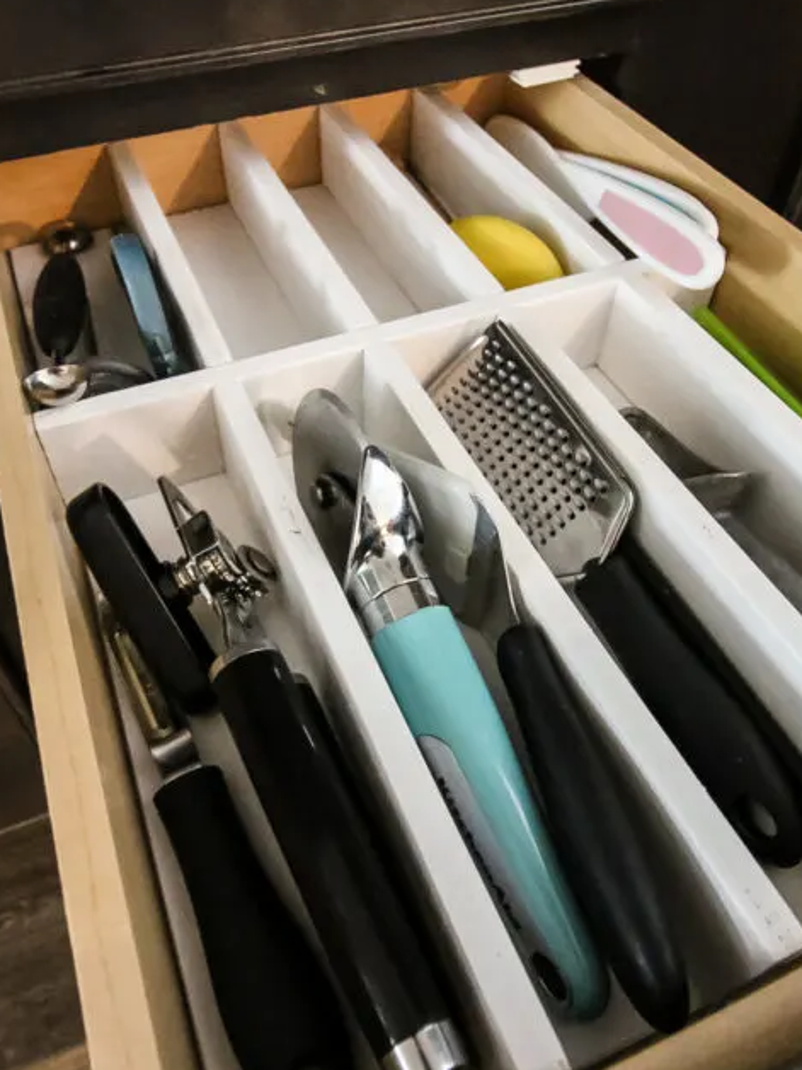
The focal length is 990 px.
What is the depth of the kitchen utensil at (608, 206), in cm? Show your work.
Edge pixels: (498, 115), (708, 304)
Physical span ≈ 17.0 cm
Span in the image = √((708 − 498)² + (304 − 115)²) = 283 px
Distance from the camera = focal length × physical span ÷ span in the image = 990 × 17.0 ÷ 283 = 59.5 cm
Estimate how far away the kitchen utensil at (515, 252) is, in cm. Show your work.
Edge pixels: (451, 223), (564, 275)
Physical span ≈ 7.7 cm
Span in the image = √((564 − 451)² + (275 − 223)²) = 124 px
Distance from the camera = focal length × physical span ÷ span in the image = 990 × 7.7 ÷ 124 = 61.5 cm
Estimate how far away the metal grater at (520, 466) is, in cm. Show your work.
Edge pixels: (461, 347), (612, 554)
Physical span ≈ 13.0 cm
Span in the image = √((612 − 461)² + (554 − 347)²) = 256 px
Distance from the camera = focal length × physical span ÷ span in the image = 990 × 13.0 ÷ 256 = 50.3 cm
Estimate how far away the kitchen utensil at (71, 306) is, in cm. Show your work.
Edge pixels: (70, 225), (70, 405)
Physical span ≈ 10.5 cm
Span in the image = 405 − 225 = 180 px
Distance from the camera = focal length × physical span ÷ span in the image = 990 × 10.5 ÷ 180 = 57.8 cm
